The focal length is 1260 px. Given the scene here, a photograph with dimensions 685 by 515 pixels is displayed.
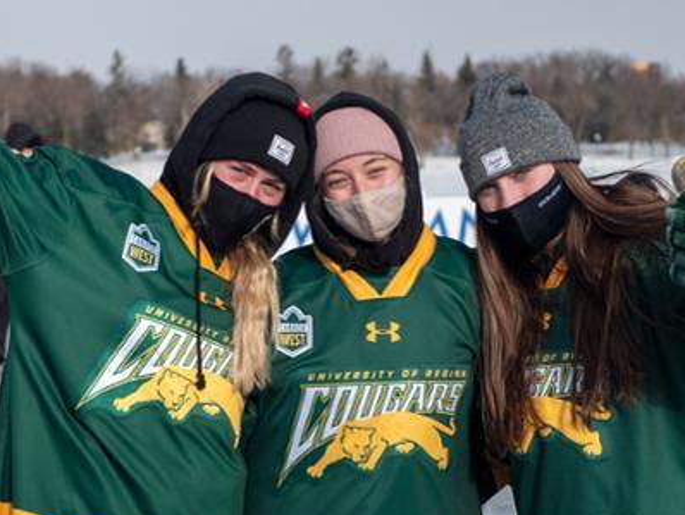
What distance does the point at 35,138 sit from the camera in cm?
701

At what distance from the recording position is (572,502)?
89.5 inches

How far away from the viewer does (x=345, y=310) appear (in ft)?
8.04

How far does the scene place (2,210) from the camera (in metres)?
2.24

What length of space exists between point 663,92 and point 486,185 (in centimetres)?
5498

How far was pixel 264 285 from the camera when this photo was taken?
95.3 inches

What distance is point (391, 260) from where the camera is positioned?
8.14ft

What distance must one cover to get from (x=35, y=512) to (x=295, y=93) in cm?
94

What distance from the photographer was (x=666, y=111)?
54.3 m

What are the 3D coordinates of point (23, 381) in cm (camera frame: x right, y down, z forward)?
(-58, 22, 227)

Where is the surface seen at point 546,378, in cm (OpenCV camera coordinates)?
(38, 22, 234)

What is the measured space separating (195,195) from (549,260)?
69 cm

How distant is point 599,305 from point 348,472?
563 millimetres

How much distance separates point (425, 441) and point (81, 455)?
2.11 ft

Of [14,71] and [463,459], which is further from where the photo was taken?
[14,71]

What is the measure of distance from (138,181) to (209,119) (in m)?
0.18

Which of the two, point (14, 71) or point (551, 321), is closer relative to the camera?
point (551, 321)

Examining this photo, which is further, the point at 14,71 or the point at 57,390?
the point at 14,71

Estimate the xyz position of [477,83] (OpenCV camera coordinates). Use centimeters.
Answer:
(28, -36, 261)

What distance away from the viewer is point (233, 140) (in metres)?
2.46

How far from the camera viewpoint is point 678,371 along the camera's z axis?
7.47 feet
